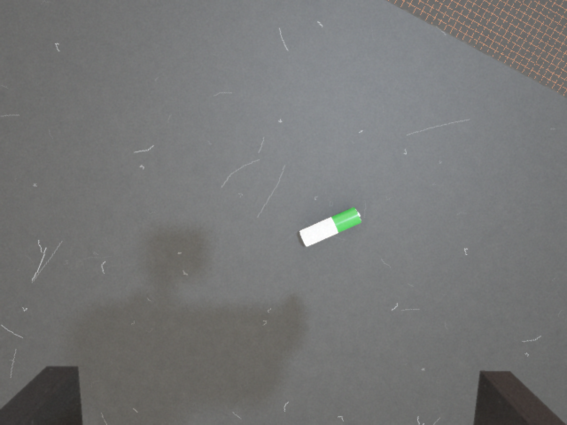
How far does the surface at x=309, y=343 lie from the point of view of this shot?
Approx. 12.9 in
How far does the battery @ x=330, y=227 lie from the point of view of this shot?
Approx. 11.7 in
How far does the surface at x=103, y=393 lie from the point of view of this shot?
Approx. 13.3 in
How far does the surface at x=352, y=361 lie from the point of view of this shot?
Approx. 13.0 in
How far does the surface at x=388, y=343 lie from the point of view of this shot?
Approx. 12.9 in
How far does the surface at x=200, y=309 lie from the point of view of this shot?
Approx. 12.8 in
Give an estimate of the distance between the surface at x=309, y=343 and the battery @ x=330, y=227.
Approx. 4.4 in
